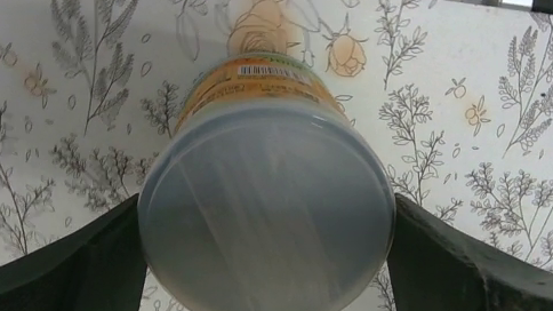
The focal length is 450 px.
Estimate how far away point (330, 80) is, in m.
0.20
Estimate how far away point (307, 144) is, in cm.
11.7
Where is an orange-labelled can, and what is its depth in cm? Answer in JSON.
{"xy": [265, 210], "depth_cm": 12.3}
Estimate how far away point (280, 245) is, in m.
0.13
